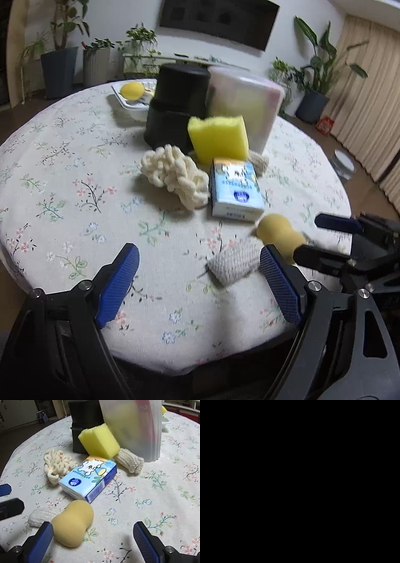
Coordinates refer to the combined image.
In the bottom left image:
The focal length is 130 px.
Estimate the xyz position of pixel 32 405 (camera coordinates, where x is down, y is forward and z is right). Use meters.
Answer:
(-1.695, 2.200, -1.427)

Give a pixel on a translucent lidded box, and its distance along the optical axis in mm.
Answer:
(134, 423), 186 mm

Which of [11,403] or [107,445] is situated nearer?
[107,445]

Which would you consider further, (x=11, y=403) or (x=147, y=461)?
(x=11, y=403)

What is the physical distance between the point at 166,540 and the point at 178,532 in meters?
0.019

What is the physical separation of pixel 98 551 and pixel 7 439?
322.0cm

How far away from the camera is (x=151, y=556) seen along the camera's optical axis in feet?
0.233

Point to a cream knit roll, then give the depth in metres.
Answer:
(131, 461), 0.198 metres

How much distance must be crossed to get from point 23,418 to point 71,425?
310.4cm

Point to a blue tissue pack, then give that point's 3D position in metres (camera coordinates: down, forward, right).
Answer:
[89,477], at (-0.005, 0.175, -0.014)

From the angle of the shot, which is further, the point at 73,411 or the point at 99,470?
the point at 73,411

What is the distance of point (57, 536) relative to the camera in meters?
0.121

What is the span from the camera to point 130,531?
0.140 metres

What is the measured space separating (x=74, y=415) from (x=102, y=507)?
0.187m

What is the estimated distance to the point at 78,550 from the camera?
12.9cm

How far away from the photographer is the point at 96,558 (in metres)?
0.120

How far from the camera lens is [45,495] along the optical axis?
202mm

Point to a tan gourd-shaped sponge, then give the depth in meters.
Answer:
(73, 524), 0.121 meters

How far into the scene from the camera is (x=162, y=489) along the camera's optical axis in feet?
0.574

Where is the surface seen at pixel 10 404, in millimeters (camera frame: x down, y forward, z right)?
(-2074, 2312, -2278)

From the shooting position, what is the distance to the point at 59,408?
2184 millimetres
